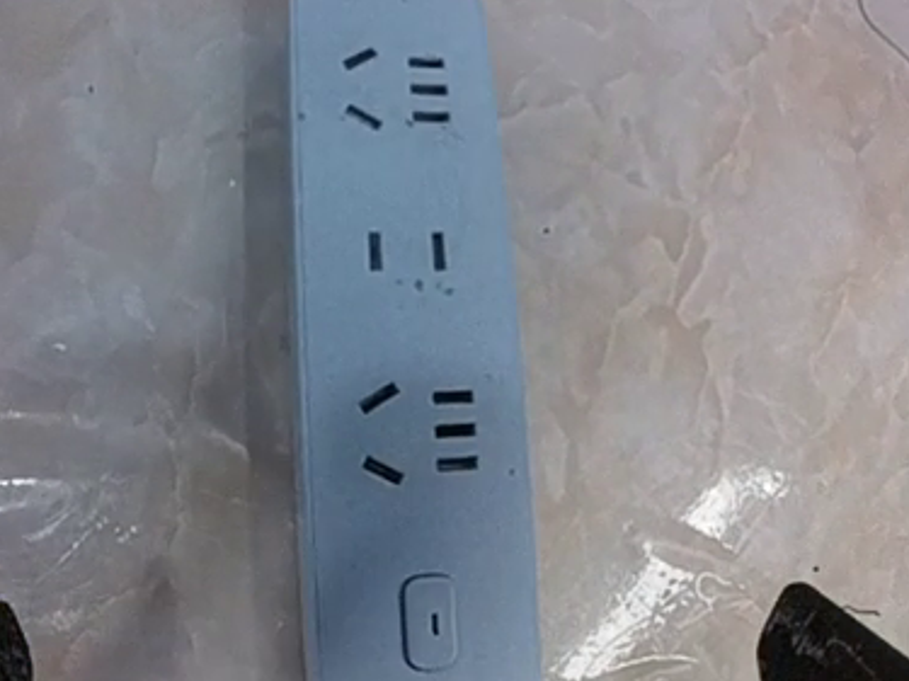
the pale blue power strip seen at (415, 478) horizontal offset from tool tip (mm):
5 to the right
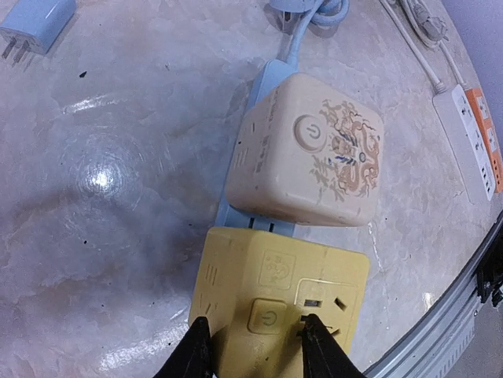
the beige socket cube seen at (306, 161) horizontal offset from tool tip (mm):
19 to the right
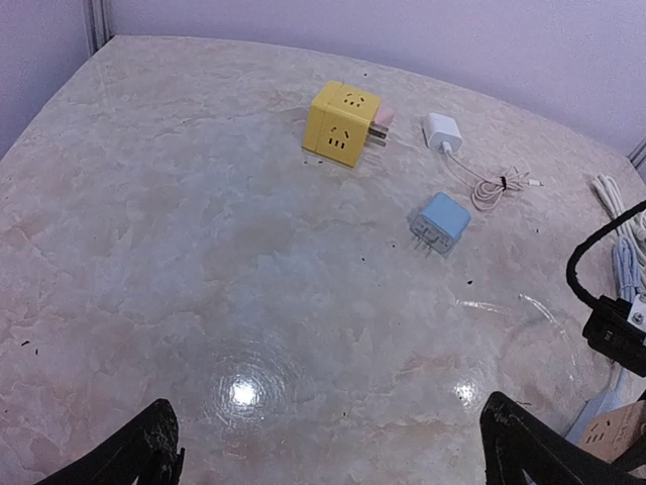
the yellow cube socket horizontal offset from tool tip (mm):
19 to the right
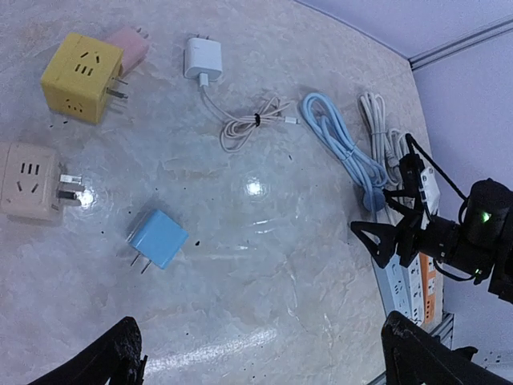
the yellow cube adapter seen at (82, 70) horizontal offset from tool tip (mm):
148 to the left
